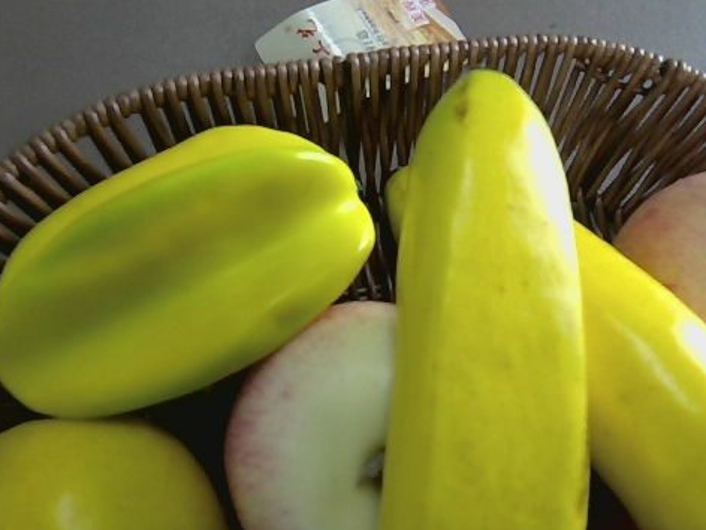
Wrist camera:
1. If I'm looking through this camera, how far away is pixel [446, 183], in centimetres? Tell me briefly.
Around 13.3 cm.
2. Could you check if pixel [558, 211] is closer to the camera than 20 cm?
Yep.
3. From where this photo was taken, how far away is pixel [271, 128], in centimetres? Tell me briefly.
Roughly 21.0 cm.
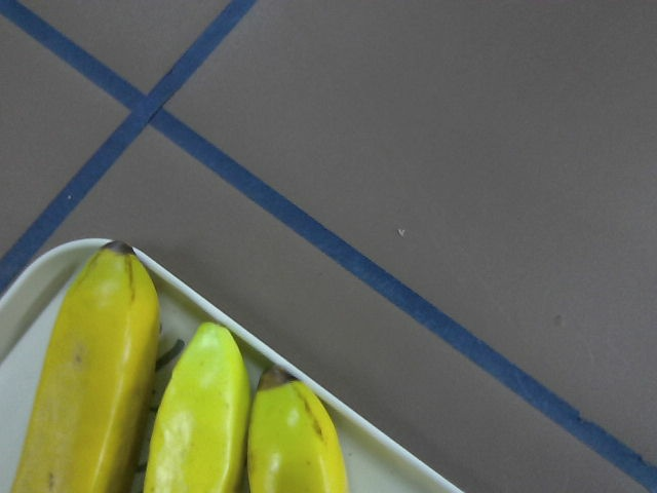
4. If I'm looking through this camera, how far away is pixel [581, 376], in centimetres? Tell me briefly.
Around 20.5 cm.
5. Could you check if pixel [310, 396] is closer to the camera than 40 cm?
Yep.
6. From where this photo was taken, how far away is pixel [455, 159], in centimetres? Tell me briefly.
Roughly 22.1 cm.
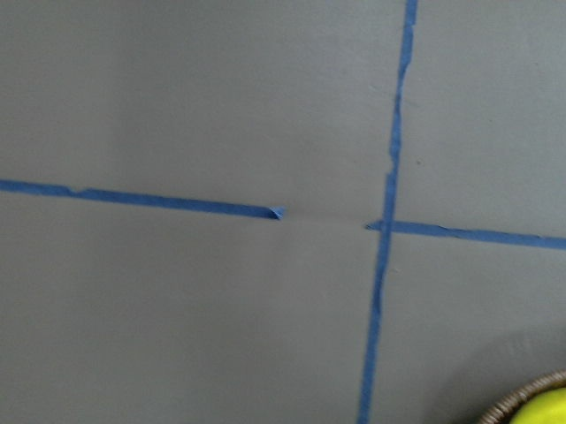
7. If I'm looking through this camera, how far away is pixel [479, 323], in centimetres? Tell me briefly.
Around 34.9 cm.
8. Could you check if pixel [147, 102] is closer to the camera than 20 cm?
Nope.
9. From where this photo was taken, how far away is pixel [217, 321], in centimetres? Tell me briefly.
Roughly 34.4 cm.
